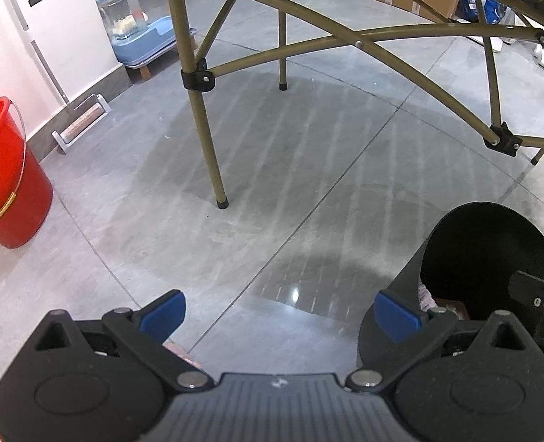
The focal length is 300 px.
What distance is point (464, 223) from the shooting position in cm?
29.5

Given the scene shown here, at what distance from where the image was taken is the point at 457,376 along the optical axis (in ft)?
0.171

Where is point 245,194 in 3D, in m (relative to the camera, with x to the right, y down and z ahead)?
(-0.055, -0.056, 0.623)

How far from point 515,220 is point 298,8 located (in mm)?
331

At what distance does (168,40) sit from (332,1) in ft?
3.182

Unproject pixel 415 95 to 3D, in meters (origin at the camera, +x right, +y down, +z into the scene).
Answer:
(0.441, -0.389, 0.786)

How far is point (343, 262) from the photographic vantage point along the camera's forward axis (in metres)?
0.537

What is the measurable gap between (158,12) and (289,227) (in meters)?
1.592

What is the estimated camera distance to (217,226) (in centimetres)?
58.9

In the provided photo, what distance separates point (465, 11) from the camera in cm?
120.7

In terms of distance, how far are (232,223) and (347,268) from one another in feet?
0.788

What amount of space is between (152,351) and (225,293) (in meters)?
0.462

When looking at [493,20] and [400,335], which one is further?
[493,20]

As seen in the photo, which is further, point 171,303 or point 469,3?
point 469,3

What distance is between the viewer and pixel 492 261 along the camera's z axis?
0.325m

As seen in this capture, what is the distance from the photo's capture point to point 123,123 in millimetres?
781

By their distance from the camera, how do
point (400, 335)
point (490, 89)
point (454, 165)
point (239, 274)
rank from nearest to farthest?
1. point (400, 335)
2. point (490, 89)
3. point (239, 274)
4. point (454, 165)

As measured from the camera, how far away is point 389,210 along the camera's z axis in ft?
1.927

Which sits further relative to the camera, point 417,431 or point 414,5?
point 414,5

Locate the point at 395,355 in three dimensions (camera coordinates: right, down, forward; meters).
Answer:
(0.032, 0.036, 0.068)

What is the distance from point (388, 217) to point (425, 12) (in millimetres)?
1408

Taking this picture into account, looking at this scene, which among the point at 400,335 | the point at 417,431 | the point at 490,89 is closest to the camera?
the point at 417,431

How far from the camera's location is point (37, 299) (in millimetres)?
516
